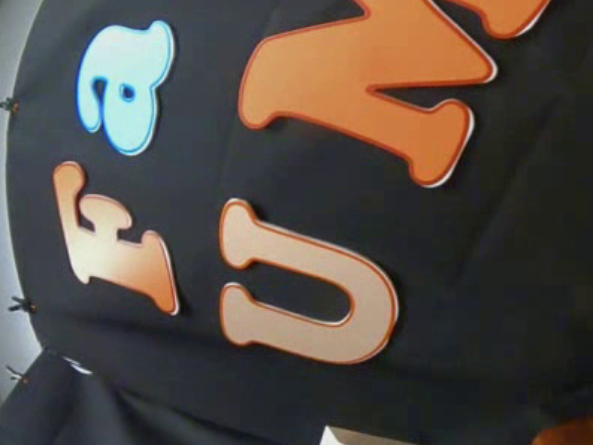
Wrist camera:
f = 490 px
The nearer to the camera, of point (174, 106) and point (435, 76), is point (435, 76).
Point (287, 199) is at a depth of 0.659 m.
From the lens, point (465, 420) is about 0.763 m away.
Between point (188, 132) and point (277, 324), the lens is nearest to point (188, 132).
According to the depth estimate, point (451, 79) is 0.503 m from the camera.
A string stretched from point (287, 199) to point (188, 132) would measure 0.194 m.
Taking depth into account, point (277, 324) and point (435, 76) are 0.494 m apart.
